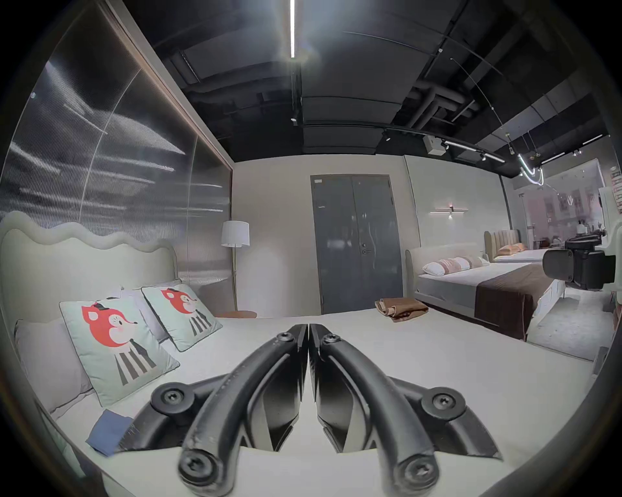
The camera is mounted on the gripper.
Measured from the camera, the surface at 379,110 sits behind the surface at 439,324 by 1.14 m.
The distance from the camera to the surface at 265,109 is 2.73 m.
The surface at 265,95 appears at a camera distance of 2.37 m.
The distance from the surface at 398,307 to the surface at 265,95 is 3.53 m.
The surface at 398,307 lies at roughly 1.00 m from the camera.
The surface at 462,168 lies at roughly 3.13 m from the camera.
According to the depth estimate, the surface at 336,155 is 3.06 m from the camera.
